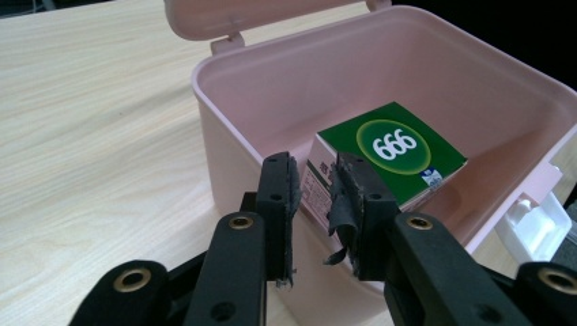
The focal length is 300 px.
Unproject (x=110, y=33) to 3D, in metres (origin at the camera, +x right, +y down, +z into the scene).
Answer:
(-0.235, -0.172, 0.388)

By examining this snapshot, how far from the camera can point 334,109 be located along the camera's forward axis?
0.283 metres

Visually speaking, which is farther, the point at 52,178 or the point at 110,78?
the point at 110,78

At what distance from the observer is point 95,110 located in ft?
0.981

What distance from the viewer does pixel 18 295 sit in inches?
7.47

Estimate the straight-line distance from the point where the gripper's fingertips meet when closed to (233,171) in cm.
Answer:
7.0

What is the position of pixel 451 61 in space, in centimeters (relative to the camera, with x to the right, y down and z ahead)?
(13.6, -8.5, 24.7)

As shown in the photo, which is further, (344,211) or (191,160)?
(191,160)

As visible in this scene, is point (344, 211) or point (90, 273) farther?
point (90, 273)

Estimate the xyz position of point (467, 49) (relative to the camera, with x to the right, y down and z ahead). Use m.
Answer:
(0.143, -0.091, 0.234)

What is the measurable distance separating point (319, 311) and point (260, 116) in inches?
5.58

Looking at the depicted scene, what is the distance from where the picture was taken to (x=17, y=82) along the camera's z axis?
1.014ft

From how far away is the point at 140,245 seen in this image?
22.0cm

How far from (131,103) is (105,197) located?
0.383 ft

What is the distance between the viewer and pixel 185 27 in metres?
0.157

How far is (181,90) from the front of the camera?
33.5 cm

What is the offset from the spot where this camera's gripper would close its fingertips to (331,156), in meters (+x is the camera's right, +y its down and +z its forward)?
(0.019, -0.012, 0.088)

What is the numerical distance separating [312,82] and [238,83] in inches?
2.78

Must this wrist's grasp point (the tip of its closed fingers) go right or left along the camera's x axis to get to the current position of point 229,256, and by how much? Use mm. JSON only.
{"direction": "left", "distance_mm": 22}

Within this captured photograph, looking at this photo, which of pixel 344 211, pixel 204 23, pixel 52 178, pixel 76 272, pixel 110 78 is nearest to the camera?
pixel 344 211

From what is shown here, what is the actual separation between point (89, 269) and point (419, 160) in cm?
24.1

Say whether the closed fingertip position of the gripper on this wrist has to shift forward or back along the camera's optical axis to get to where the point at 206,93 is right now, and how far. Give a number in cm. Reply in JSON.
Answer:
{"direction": "forward", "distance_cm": 6.2}

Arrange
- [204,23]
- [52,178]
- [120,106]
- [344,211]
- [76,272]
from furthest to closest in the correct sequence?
[120,106] > [52,178] > [76,272] > [204,23] > [344,211]

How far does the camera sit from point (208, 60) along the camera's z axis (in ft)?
0.553

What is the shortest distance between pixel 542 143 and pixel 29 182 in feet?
1.305

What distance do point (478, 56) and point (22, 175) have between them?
0.382 metres

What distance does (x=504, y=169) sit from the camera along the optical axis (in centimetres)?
24.0
